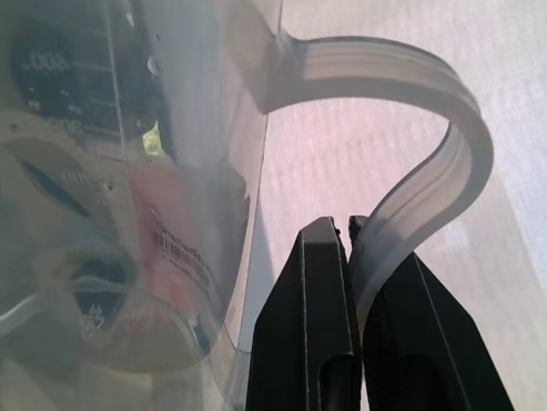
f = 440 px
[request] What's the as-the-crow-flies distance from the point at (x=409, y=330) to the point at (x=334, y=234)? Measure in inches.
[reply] ~0.8 inches
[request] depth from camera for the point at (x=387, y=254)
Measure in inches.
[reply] ~2.8 inches
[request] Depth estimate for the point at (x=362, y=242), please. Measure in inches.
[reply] ~2.9 inches
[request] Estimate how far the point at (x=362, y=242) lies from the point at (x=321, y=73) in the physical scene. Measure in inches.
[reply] ~1.1 inches
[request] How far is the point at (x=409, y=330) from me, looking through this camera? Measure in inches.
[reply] ~2.5 inches
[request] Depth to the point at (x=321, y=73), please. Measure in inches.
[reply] ~2.7 inches
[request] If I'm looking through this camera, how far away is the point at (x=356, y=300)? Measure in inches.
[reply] ~2.9 inches
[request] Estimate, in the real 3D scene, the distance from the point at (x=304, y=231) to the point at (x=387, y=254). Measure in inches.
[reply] ~0.6 inches
